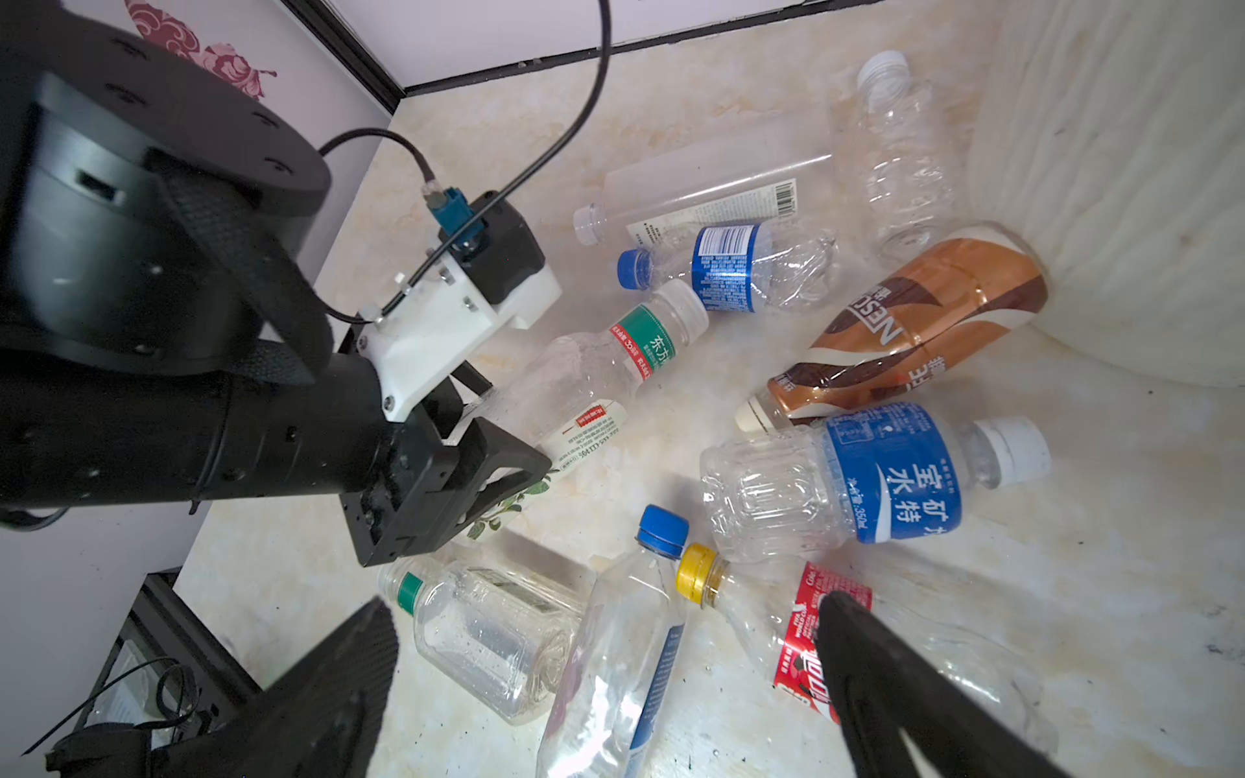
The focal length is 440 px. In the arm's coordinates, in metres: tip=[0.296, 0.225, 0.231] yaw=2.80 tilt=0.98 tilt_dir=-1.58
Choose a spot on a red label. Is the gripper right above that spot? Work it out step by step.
Red label: pixel (620, 333)
Where the gripper would land: (739, 598)
Gap right in the image ≈ -0.044 m
Gap up in the image ≈ 0.138 m
Image right, in the arm's axes = (cos(yaw), sin(yaw)) = (cos(2.80), sin(2.80)) = (-0.942, 0.335)
Image up, in the arm's axes = (-sin(yaw), cos(yaw)) = (-0.335, -0.942)
Move = gap right · image right + gap up · image up = -0.044 · (-0.942, 0.335) + 0.138 · (-0.335, -0.942) = (-0.005, -0.145) m
Goal = tip + move = (0.296, 0.225) + (-0.005, -0.145) = (0.291, 0.080) m
Length of the move = √((-0.005)² + (-0.145)²) = 0.145 m
Lined up (within 0.02 m)? 0.145 ≥ 0.02, so no
